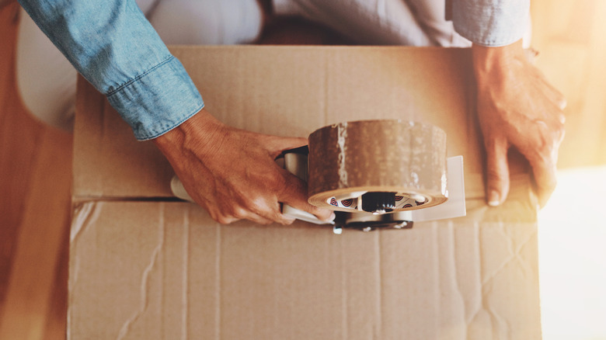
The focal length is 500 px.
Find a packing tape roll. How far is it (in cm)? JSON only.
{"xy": [377, 164], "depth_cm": 41.2}
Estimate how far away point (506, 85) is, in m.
0.609
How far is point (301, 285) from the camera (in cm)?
60.6
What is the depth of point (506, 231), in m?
0.609
